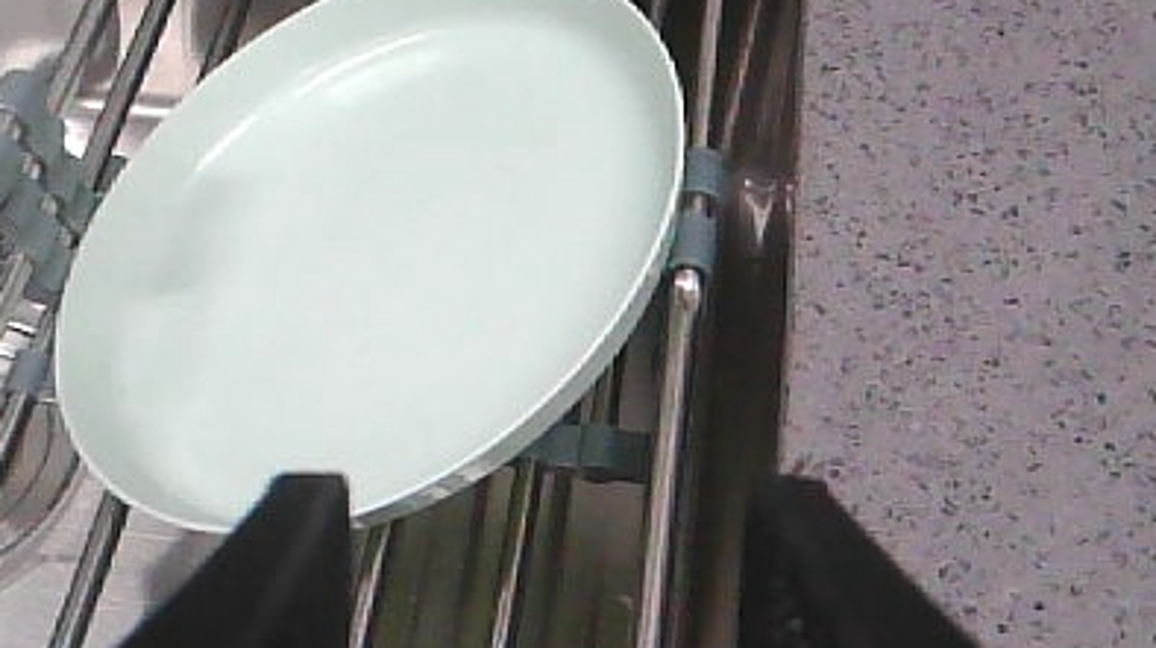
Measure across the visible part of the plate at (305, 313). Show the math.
Real size ≈ 18.0 cm
Edges: (107, 484), (646, 22)
Size in pixels = √((646 − 107)² + (484 − 22)²) = 710 px
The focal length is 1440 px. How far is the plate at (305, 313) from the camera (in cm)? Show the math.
Distance from the camera = focal length × real size / size in pixels = 1440 × 18.0 / 710 = 36.5 cm
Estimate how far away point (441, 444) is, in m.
0.33
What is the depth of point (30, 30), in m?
0.58
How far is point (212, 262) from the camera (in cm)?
40.3
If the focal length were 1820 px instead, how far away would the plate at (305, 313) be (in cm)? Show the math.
Distance from the camera = focal length × real size / size in pixels = 1820 × 18.0 / 710 = 46.1 cm
